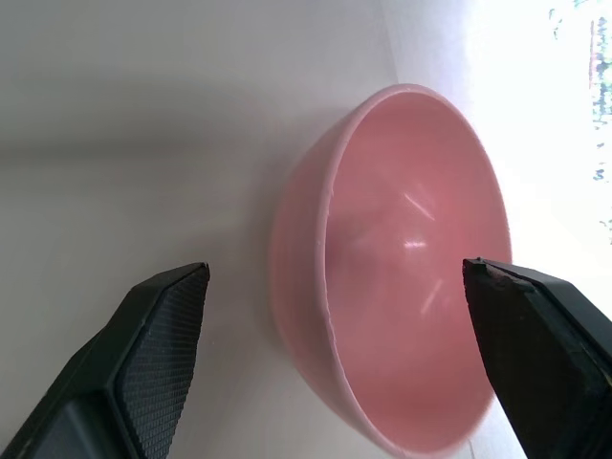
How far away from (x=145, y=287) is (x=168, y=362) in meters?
0.016

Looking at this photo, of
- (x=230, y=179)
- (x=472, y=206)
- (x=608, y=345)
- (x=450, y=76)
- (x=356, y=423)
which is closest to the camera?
(x=608, y=345)

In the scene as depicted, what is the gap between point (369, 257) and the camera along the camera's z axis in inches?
7.73

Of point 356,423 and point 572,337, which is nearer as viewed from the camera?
point 572,337

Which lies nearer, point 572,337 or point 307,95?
point 572,337

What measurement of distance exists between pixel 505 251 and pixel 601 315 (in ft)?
0.462

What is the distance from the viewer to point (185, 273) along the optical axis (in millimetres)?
86

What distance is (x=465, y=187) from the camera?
198mm

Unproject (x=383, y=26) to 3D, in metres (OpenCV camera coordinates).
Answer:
(0.057, -0.140, 0.256)

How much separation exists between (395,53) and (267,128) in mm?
146

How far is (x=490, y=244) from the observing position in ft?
0.652

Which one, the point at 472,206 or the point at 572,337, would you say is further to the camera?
the point at 472,206

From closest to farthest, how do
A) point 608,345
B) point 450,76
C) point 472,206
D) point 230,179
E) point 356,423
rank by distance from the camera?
point 608,345 → point 356,423 → point 230,179 → point 472,206 → point 450,76

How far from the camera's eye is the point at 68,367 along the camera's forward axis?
2.36 inches

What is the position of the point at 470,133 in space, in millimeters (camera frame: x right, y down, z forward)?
(81, -46, 176)

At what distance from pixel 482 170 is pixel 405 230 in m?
0.049

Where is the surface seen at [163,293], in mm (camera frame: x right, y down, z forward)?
(-27, 13, 75)

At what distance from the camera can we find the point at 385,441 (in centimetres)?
11.4

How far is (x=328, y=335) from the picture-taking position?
0.102 m

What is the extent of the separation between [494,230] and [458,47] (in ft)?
0.737

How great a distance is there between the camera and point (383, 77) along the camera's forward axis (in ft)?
0.815

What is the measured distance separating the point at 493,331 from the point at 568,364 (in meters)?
0.023

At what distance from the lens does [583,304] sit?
0.067m
